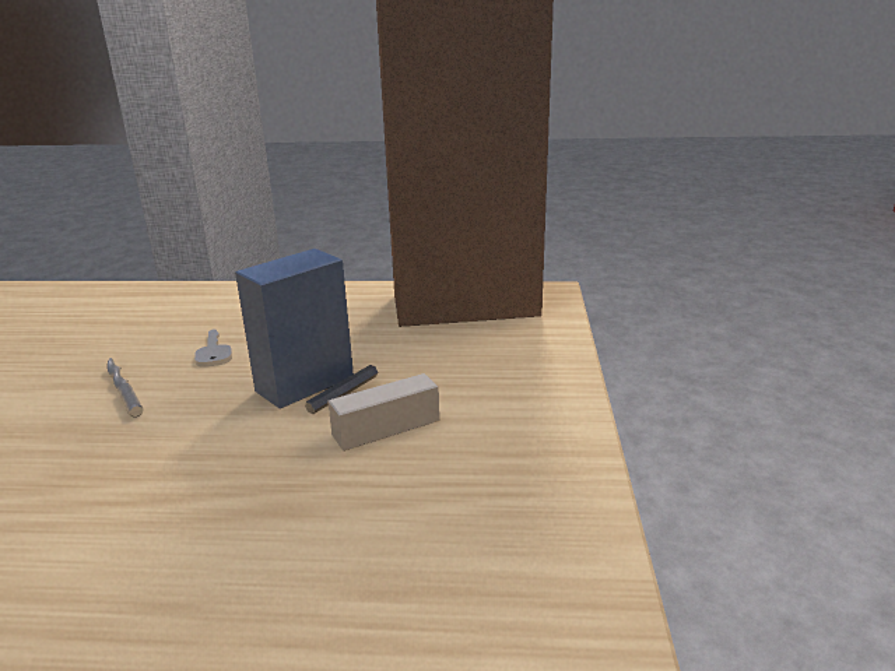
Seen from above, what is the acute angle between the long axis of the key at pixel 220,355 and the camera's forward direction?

Around 15°

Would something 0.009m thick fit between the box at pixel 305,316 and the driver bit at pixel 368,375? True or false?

False

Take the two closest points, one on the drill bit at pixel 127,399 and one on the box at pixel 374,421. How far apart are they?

Around 0.115m

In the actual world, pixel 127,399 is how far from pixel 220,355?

Around 0.069m

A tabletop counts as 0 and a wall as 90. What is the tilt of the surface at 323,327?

Around 90°

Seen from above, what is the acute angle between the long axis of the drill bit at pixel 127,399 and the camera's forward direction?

Around 33°

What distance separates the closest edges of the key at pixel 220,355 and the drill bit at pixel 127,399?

Around 0.042m

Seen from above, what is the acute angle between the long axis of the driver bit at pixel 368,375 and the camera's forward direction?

Around 38°

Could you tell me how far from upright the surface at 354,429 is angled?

Around 0°

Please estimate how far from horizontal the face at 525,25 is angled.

Around 90°

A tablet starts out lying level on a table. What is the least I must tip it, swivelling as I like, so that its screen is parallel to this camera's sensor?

Around 64°

